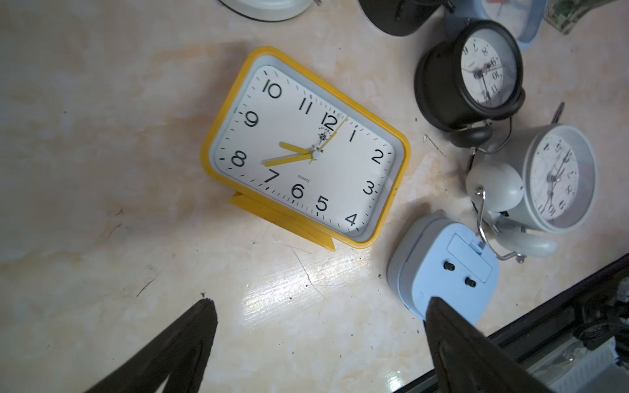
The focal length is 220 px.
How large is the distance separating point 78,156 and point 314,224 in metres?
0.178

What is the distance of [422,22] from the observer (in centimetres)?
21.0

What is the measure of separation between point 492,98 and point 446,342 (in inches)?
8.66

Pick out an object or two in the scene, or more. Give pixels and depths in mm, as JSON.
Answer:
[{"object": "face-down blue clock", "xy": [446, 269], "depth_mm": 195}, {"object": "small black clock", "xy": [469, 74], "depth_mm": 203}, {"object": "white clock", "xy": [551, 177], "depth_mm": 217}, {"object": "yellow rectangular clock", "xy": [306, 150], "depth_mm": 172}]

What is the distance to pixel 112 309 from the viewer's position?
0.166 m

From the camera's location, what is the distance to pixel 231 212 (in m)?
0.186

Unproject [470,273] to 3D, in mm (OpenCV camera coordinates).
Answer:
(143, 74, 204)

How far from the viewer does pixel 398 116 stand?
223 mm

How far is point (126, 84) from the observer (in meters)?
0.165

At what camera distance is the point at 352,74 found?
0.209 m

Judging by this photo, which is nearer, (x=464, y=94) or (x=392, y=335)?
(x=464, y=94)

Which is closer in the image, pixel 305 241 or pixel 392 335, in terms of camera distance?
pixel 305 241

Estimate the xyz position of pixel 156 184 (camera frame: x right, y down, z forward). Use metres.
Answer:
(-0.126, -0.003, 0.172)

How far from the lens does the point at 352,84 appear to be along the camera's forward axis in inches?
8.23

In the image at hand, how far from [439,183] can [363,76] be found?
0.436 ft

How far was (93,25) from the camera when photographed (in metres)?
0.159

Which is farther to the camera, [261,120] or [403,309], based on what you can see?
[403,309]

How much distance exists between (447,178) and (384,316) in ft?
0.503
